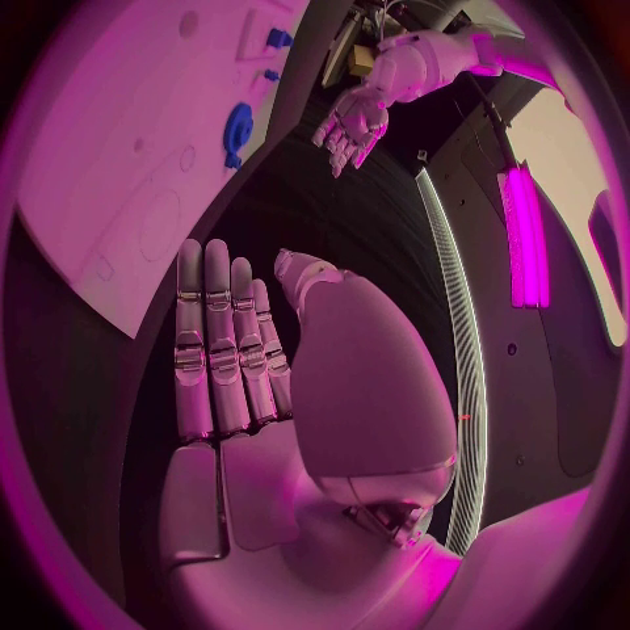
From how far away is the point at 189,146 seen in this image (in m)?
0.121

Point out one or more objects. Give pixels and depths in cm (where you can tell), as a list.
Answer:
- gear (238, 130): 17.5 cm
- board (120, 159)

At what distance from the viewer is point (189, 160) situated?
0.434 feet

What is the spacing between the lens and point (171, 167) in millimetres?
111

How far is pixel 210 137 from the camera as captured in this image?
145mm

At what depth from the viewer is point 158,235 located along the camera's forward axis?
135mm

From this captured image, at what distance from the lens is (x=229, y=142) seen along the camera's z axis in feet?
0.575

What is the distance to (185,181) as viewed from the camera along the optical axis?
0.143 m

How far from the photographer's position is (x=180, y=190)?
5.58 inches
